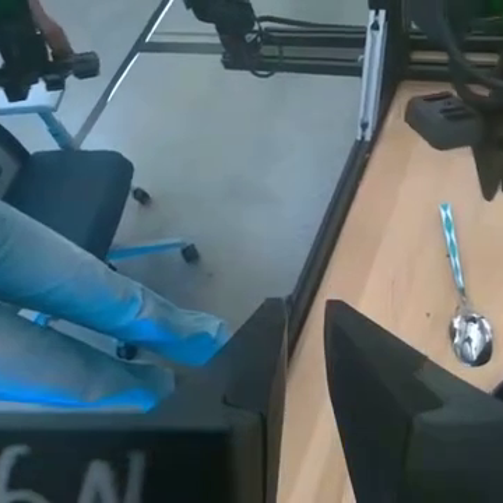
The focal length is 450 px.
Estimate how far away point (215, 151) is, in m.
1.859
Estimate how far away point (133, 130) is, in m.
2.087
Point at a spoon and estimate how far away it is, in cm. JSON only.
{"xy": [470, 326], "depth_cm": 44.6}
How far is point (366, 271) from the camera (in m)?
0.511
